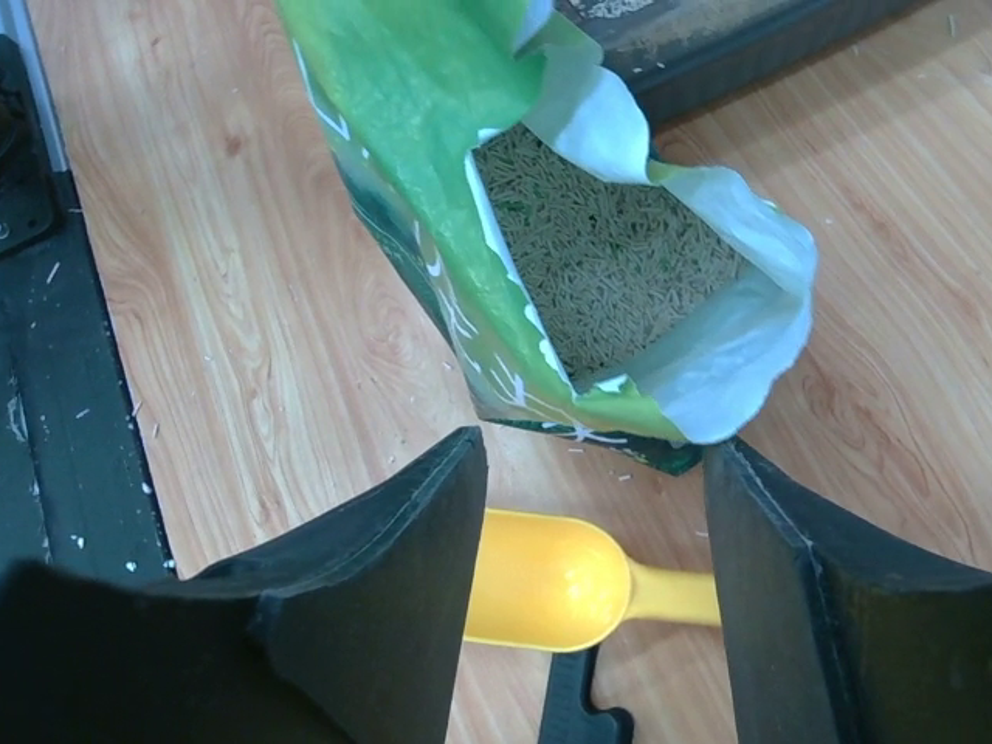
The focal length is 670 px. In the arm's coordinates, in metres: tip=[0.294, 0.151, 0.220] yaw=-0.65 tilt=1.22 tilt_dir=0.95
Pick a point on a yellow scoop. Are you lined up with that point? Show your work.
Yellow scoop: at (560, 585)
Spot straight below the gripper: (622, 536)
Offset right in the image ≈ -0.028 m
Offset up in the image ≈ -0.025 m
Image right, in the arm's axes = (cos(yaw), sin(yaw)) = (cos(-0.65), sin(-0.65)) = (0.796, -0.605)
Image up, in the arm's axes = (-sin(yaw), cos(yaw)) = (0.605, 0.796)
Move = offset right × image right + offset up × image up = -0.028 × (0.796, -0.605) + (-0.025) × (0.605, 0.796) = (-0.037, -0.003) m
Target = tip + move = (0.294, 0.151) + (-0.037, -0.003) = (0.257, 0.148) m
Distance to move = √((-0.037)² + (-0.003)²) = 0.037 m
Lined up (within 0.02 m)? 0.037 ≥ 0.02, so no
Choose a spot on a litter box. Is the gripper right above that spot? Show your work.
Litter box: at (688, 47)
Spot straight below the gripper: (622, 536)
Offset right in the image ≈ 0.045 m
Offset up in the image ≈ 0.240 m
Image right, in the arm's axes = (cos(yaw), sin(yaw)) = (cos(-0.65), sin(-0.65)) = (0.796, -0.605)
Image up, in the arm's axes = (-sin(yaw), cos(yaw)) = (0.605, 0.796)
Move = offset right × image right + offset up × image up = 0.045 × (0.796, -0.605) + 0.240 × (0.605, 0.796) = (0.181, 0.164) m
Target = tip + move = (0.294, 0.151) + (0.181, 0.164) = (0.475, 0.315) m
Distance to move = √(0.181² + 0.164²) = 0.244 m
Lined up (within 0.02 m)? 0.244 ≥ 0.02, so no
